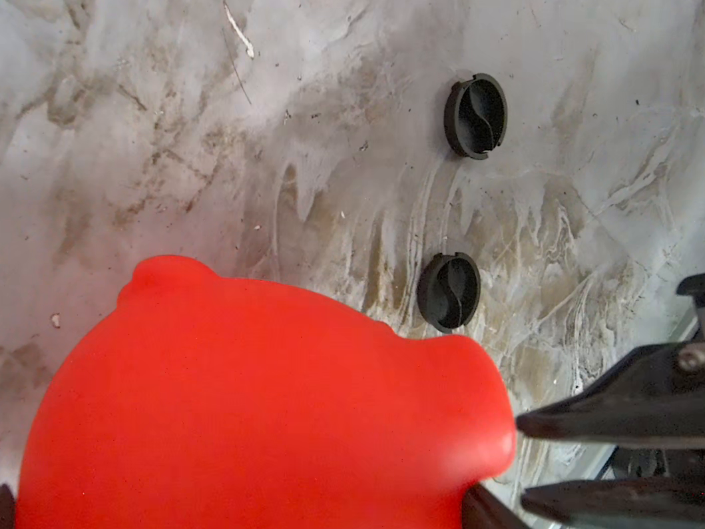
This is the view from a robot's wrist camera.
### Is pixel column 253, row 121 or pixel column 564, row 276 the nearer one?
Pixel column 253, row 121.

### Please report the distance between the lens and pixel column 313, row 196. Roughly is fine.
18 cm.

### what depth is pixel column 493, row 429 at
Roughly is fine.
9 cm.

### In this picture, how far from the camera is pixel column 106, row 264? Roughly is fine.
13 cm.

### Let me know the depth of pixel column 66, row 368. Roughly is fine.
8 cm.

### I'm checking: pixel column 317, row 251 further than 10 cm from the camera? (Y/N)
Y.

### From pixel column 313, row 196, how far is pixel column 317, row 251? Roughly is fine.
2 cm.

### What distance is there between pixel column 66, row 368 and pixel column 564, row 276? Roughly is fine.
28 cm.

